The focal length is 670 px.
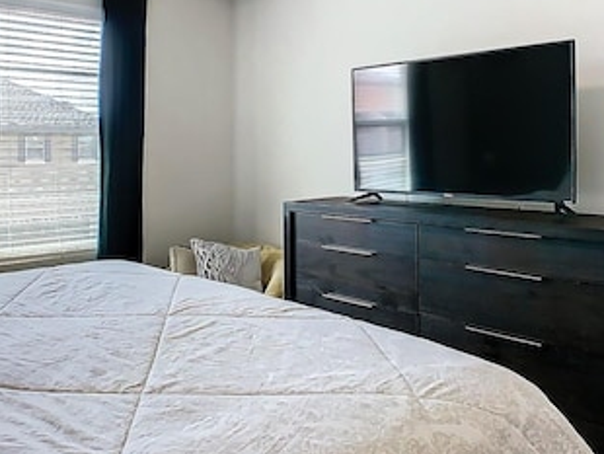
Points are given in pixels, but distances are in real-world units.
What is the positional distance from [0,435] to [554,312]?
6.40 ft

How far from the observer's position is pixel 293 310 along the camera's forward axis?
1.86 metres

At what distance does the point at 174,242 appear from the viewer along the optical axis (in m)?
4.14

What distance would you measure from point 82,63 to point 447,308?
94.1 inches

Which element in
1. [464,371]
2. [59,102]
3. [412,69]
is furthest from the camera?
[59,102]

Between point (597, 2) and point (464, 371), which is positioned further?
point (597, 2)

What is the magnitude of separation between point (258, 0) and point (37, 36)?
1.41m

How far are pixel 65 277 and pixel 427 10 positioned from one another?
2168 millimetres

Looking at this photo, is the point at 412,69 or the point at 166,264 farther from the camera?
the point at 166,264

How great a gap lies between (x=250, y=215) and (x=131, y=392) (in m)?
3.10

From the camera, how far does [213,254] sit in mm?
3721

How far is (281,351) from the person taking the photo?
1.51 meters

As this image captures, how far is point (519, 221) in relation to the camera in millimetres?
2558

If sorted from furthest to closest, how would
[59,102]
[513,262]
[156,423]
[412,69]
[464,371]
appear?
[59,102] > [412,69] > [513,262] > [464,371] > [156,423]

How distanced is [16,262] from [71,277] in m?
1.44

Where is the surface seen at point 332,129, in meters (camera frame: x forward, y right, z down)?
(3.79, 0.16, -0.56)

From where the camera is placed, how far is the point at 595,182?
2843 mm

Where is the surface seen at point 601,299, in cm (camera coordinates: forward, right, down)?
(236, 97, 23)

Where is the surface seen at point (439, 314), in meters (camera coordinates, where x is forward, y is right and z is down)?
(2.81, 0.54, 0.34)

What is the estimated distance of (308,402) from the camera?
4.02 ft

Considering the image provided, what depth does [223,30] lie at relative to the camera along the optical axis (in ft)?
13.9

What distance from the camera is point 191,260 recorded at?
3850 millimetres

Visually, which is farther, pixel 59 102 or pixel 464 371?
pixel 59 102
